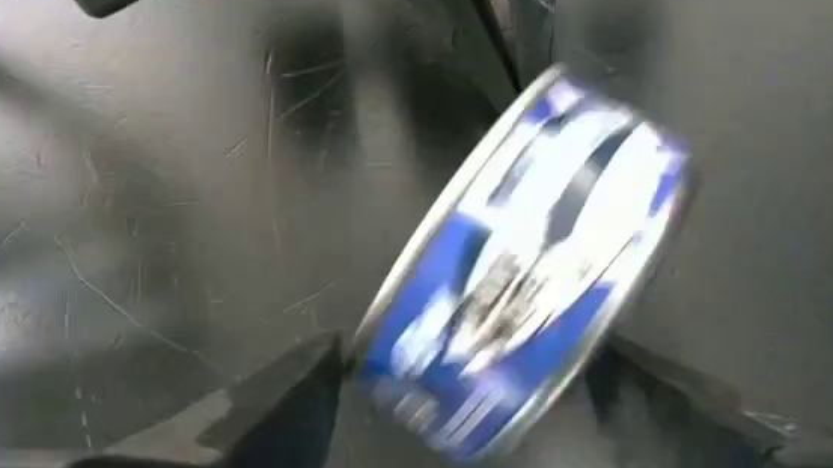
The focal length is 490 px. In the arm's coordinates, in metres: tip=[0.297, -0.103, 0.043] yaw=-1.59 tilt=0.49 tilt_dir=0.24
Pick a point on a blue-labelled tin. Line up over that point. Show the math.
Blue-labelled tin: pixel (524, 262)
Where the gripper would land: (464, 349)
Gap right in the picture ≈ 0.012 m
Gap up in the picture ≈ 0.015 m
Picture right, in the arm's axes = (cos(yaw), sin(yaw)) = (cos(-1.59), sin(-1.59)) = (-0.019, -1.000)
Picture up, in the arm's axes = (-sin(yaw), cos(yaw)) = (1.000, -0.019)
Move = gap right · picture right + gap up · picture up = 0.012 · (-0.019, -1.000) + 0.015 · (1.000, -0.019) = (0.015, -0.012) m
Goal = tip + move = (0.297, -0.103) + (0.015, -0.012) = (0.312, -0.115) m
Distance to move = √(0.015² + (-0.012)²) = 0.019 m
Lined up before the move (within 0.02 m)? 0.019 < 0.02, so yes
